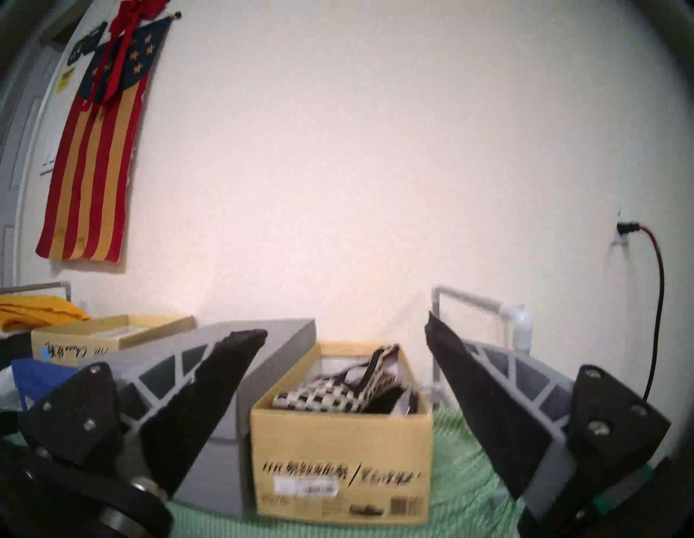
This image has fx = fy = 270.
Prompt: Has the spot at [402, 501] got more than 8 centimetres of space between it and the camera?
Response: yes

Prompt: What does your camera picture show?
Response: It shows my gripper's two fingers in front of boxes on a green cloth, with a flag hanging on the pale wall behind.

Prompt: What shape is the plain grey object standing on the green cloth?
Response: It is a rectangular block with flat sides.

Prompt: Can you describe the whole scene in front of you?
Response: Between my two dark gripper fingers is an open tan cardboard box holding a black and white checkered item, set on a green cloth beside a grey box-like object. Another tan box and some orange-yellow fabric are off to the left. Behind them is a pale wall with a striped, starred flag hanging on the left and a cable plugged in on the right.

